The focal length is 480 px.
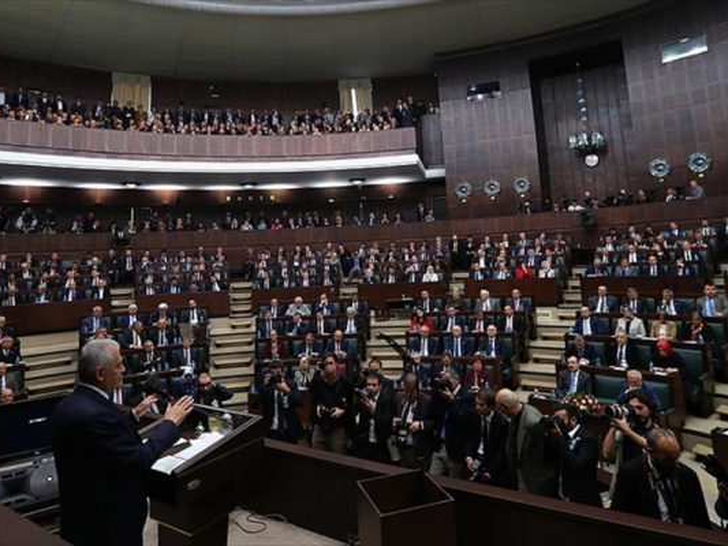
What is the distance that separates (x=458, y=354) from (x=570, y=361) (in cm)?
171

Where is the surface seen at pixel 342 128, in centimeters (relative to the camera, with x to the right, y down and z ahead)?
(-65, -433, 1439)

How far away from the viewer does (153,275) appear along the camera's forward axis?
9.97 m

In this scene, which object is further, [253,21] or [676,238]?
[253,21]

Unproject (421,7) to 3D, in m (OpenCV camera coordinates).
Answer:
(1.51, -7.00, 12.62)

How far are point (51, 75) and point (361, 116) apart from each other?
29.9 feet

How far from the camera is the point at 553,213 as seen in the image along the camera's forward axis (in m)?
11.4

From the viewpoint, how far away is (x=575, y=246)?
36.8ft

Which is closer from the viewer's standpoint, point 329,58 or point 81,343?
point 81,343

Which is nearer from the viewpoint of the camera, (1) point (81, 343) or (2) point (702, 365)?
(2) point (702, 365)

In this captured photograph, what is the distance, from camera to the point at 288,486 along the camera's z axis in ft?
9.68

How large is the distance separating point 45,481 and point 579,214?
11199mm

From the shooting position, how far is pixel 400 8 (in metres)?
12.6

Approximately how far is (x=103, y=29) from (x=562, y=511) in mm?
14885

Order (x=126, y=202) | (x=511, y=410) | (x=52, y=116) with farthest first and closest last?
1. (x=126, y=202)
2. (x=52, y=116)
3. (x=511, y=410)

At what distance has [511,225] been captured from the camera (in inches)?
474

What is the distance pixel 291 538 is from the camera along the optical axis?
110 inches

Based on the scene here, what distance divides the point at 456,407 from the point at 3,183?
1407 cm

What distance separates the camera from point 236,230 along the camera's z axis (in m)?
13.2

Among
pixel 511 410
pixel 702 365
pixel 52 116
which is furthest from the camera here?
pixel 52 116

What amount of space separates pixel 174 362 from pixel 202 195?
31.4ft

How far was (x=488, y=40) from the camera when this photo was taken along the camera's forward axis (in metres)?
14.1

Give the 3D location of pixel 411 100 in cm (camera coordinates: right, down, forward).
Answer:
(155, -559, 1549)
